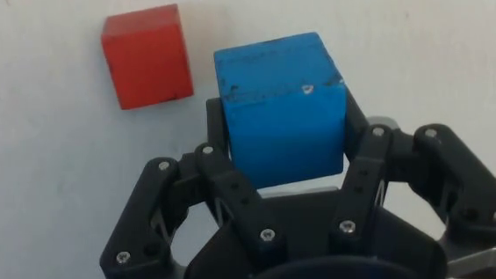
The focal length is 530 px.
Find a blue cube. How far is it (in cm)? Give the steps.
Position in the image: (281, 106)
Endpoints: (225, 121), (347, 99)
Apparent size = √((347 − 225)² + (121 − 99)²) = 124 px
Physical size ≈ 4.6 cm
Depth = focal length × physical size / apparent size = 530 × 4.6 / 124 = 19.7 cm
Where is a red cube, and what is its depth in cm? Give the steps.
Position in the image: (147, 55)
Endpoints: (137, 11), (155, 103)
Apparent size = √((155 − 137)² + (103 − 11)²) = 94 px
Physical size ≈ 6.4 cm
Depth = focal length × physical size / apparent size = 530 × 6.4 / 94 = 36.1 cm
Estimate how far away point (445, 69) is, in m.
0.409
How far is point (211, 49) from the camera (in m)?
0.386
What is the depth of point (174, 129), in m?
0.416
